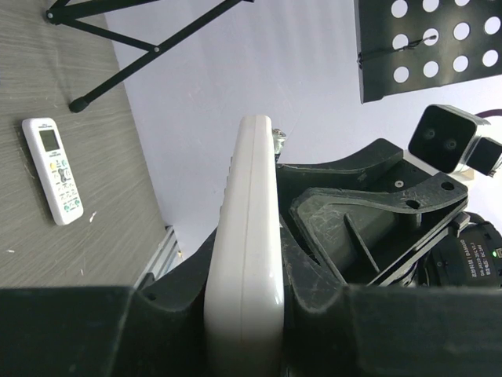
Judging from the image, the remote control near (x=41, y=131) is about 13.0 centimetres long.
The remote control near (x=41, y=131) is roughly 4.0 centimetres across.
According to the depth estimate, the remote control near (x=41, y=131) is 40.2 centimetres from the camera.
